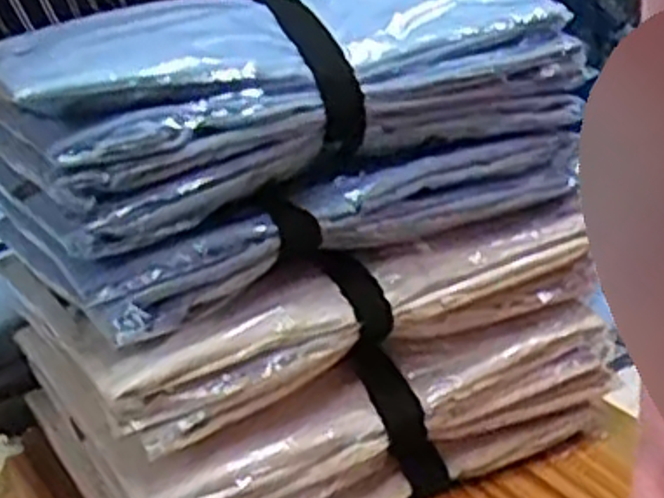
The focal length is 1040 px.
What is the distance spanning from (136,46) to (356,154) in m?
0.11

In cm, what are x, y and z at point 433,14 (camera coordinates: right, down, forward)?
(4.6, -10.6, 46.8)

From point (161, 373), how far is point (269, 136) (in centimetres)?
10.6

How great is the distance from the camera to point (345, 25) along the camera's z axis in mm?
459

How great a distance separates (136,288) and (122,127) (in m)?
0.07

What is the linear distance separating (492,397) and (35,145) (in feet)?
0.80

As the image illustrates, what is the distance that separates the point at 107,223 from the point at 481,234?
18.3 cm

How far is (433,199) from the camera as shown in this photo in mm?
476

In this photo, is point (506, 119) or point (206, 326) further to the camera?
point (506, 119)

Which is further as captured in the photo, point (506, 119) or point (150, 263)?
point (506, 119)

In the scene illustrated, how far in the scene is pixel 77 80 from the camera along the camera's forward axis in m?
0.39

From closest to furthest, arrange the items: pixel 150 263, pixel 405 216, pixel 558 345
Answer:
1. pixel 150 263
2. pixel 405 216
3. pixel 558 345

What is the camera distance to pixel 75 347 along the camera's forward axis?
44.4 centimetres

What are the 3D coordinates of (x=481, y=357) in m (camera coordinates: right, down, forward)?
(0.073, 0.053, 0.505)

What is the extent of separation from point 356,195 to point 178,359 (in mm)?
108

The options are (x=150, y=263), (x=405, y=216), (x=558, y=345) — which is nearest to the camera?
(x=150, y=263)

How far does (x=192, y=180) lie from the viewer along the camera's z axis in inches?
16.35

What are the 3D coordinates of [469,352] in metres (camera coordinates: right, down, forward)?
(0.067, 0.050, 0.504)

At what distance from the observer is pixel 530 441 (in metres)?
0.53

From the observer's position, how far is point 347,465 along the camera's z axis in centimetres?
47.3

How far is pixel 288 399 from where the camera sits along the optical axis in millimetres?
466

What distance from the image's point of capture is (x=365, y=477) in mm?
481

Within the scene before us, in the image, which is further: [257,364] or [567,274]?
[567,274]
